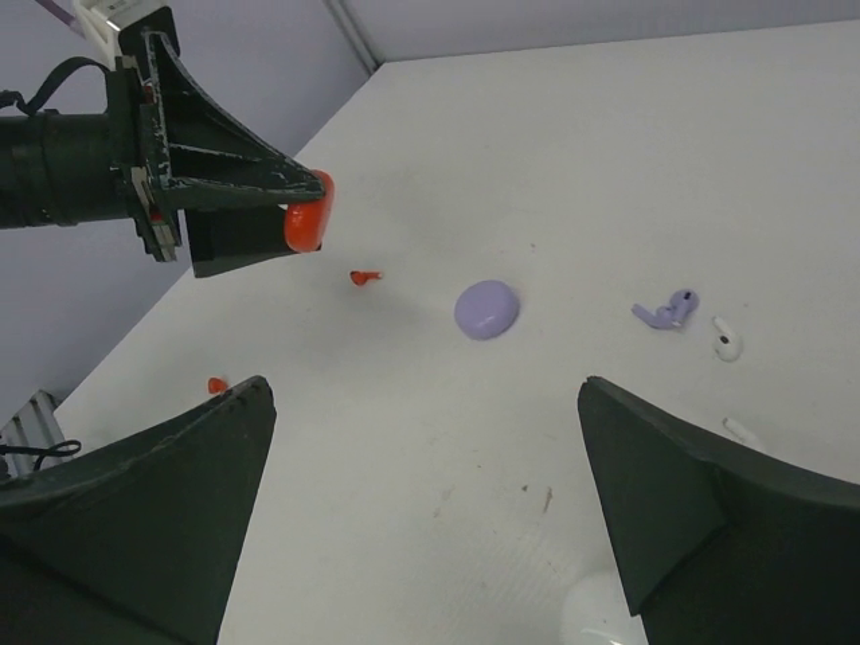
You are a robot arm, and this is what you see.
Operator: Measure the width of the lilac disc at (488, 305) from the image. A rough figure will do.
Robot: 0.05 metres
